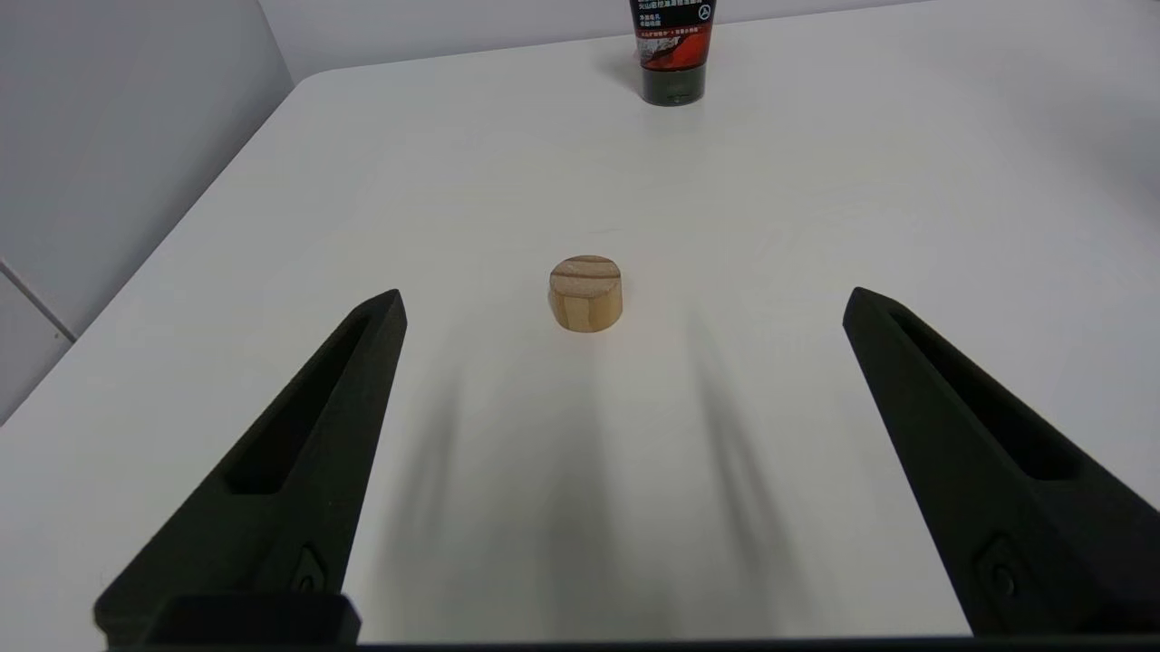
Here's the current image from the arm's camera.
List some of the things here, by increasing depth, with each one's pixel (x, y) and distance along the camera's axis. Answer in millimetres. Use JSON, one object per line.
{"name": "wooden cylinder block", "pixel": [585, 292], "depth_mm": 252}
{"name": "black red tube", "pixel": [672, 36], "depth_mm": 397}

